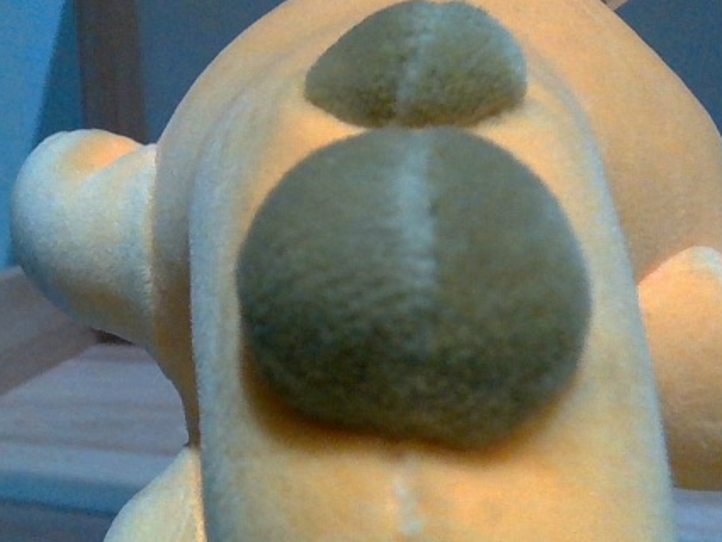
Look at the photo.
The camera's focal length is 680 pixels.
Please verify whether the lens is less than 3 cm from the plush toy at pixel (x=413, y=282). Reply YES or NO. NO
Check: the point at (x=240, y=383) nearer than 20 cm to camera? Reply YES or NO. YES
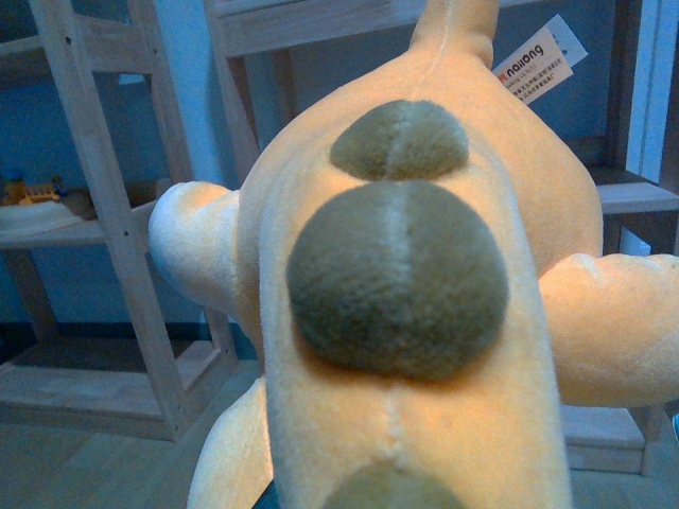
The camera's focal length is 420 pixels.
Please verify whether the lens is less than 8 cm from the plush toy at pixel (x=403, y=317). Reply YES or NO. YES
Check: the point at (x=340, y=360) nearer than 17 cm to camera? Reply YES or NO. YES
